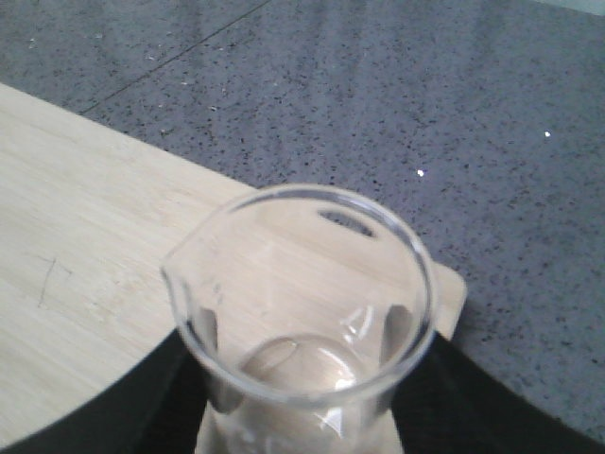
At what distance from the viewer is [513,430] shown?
0.065m

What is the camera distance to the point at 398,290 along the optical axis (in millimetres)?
151

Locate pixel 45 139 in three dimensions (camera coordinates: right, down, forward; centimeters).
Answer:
(-11.6, -3.4, 20.7)

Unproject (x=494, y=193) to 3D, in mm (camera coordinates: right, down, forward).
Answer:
(87, -11, 215)

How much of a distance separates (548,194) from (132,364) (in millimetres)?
189

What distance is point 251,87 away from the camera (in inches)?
10.87

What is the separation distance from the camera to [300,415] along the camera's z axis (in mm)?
118

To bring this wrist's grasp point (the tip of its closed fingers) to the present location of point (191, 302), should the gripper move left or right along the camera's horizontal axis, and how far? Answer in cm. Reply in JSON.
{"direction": "left", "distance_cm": 3.5}

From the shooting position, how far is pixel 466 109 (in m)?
0.265

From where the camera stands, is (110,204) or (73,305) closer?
(73,305)

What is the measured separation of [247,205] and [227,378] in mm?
88

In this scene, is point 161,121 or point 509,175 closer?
point 509,175

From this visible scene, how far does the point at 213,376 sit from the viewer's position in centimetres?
10.5

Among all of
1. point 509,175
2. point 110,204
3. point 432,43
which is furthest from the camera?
point 432,43

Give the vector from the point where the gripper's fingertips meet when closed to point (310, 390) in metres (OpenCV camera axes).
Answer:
(0.000, 0.016, 0.010)

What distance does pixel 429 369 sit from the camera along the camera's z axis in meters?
0.089

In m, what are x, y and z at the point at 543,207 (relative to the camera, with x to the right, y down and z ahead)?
(0.106, -0.004, 0.209)

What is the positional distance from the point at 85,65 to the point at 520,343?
281 millimetres

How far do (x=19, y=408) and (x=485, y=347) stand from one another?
14.3 cm

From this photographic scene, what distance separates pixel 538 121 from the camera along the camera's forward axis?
0.846 ft

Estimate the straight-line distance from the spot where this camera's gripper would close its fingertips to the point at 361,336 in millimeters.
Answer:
28

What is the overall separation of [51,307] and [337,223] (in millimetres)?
99

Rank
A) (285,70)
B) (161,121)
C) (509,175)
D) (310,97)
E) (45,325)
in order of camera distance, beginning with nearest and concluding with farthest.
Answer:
(45,325)
(509,175)
(161,121)
(310,97)
(285,70)

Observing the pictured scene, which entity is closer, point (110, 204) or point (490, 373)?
point (490, 373)

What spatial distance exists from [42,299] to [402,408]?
11.6 centimetres

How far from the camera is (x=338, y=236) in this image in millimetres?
166

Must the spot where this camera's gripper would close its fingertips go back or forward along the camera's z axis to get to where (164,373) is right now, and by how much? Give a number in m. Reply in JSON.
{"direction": "back", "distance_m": 0.033}
